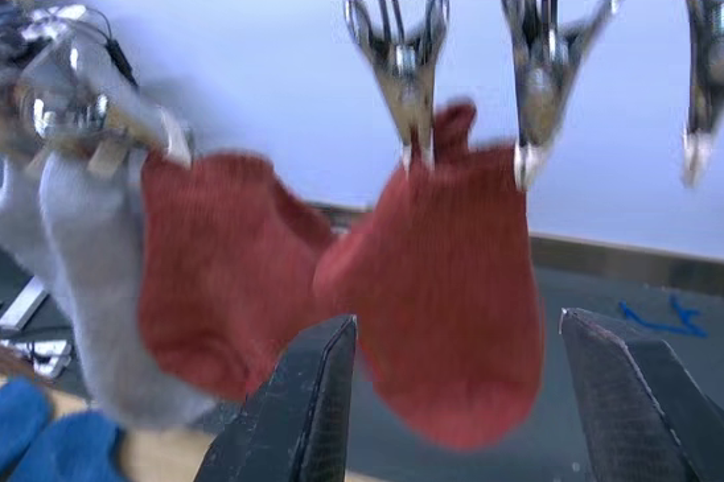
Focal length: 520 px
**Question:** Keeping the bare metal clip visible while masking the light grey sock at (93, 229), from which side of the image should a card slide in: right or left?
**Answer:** Left.

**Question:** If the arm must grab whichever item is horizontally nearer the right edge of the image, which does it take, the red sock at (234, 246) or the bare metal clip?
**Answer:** The bare metal clip.

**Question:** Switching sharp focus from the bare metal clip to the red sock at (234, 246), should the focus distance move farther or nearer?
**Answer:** Farther.

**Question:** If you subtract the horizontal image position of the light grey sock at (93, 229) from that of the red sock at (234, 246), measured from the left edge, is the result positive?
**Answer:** Yes.

